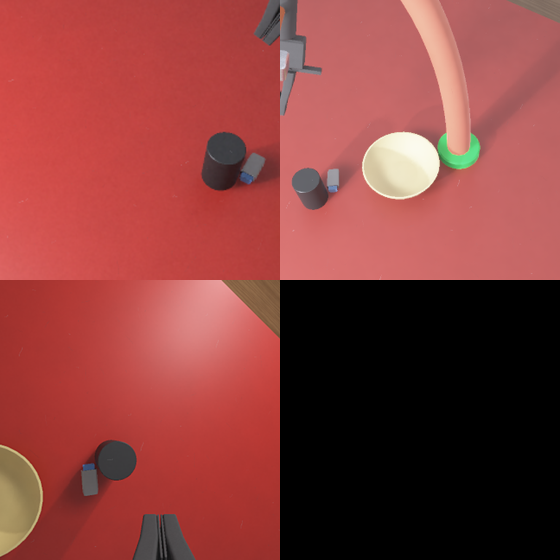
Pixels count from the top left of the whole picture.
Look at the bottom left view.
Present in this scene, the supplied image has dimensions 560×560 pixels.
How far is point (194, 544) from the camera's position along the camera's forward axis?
440 mm

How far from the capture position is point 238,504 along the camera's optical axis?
1.530 feet

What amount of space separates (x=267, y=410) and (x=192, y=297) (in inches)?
10.56

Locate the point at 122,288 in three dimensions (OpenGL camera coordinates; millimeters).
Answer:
(-32, 234, -434)

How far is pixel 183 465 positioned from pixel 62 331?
0.312 metres

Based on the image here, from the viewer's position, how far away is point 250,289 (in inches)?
53.68

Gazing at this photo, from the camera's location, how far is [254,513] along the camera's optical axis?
1.554ft

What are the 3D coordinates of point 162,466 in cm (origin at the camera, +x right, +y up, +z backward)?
(4.0, -8.3, -43.3)

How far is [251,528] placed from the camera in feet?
1.542

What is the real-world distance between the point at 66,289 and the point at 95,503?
36.0cm

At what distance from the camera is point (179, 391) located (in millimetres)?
449

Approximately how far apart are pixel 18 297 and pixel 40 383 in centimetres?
14.2

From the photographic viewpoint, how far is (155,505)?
0.427 meters

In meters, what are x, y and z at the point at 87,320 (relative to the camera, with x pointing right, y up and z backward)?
(-0.089, 0.170, -0.416)

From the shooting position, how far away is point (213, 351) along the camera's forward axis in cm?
47.1

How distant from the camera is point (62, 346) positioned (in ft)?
1.324

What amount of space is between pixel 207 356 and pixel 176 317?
9.4cm
